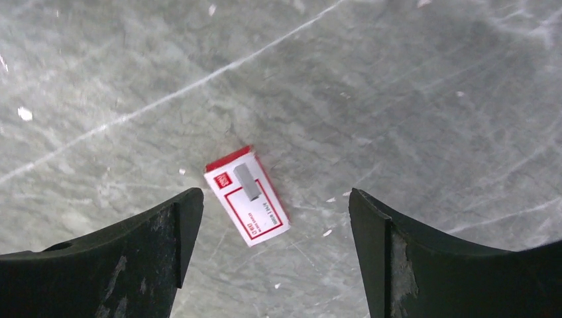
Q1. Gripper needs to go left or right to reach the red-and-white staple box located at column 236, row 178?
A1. Left, as far as I can tell.

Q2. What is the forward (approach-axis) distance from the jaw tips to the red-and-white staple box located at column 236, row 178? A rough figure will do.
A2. 3 cm in the pointing direction.

